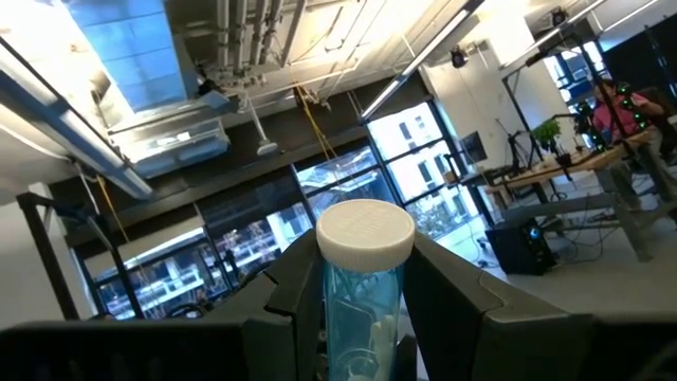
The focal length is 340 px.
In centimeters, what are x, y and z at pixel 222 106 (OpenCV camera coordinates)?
(-118.7, -85.3, 357.7)

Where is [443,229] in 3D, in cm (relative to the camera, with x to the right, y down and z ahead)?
(147.1, 56.2, 469.0)

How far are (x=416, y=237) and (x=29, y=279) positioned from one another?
3385 millimetres

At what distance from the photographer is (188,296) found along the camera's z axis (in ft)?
13.00

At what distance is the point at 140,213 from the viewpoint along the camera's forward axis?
13.438 ft

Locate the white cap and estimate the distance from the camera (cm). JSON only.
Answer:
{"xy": [365, 235], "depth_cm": 8.9}

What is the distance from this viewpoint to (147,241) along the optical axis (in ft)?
13.24

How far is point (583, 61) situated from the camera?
3.26 meters

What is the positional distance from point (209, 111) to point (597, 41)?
4041 millimetres

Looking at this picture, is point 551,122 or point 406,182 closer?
point 551,122

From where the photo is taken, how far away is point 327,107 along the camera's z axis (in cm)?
495.0

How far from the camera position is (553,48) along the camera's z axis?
3.30m

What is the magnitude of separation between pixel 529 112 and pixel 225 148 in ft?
11.72

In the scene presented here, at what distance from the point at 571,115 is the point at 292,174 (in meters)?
3.17

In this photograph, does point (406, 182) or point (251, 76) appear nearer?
point (251, 76)

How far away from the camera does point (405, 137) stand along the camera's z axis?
491.4 cm

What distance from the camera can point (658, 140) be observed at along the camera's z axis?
280.6 centimetres

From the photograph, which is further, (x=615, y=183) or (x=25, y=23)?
(x=615, y=183)
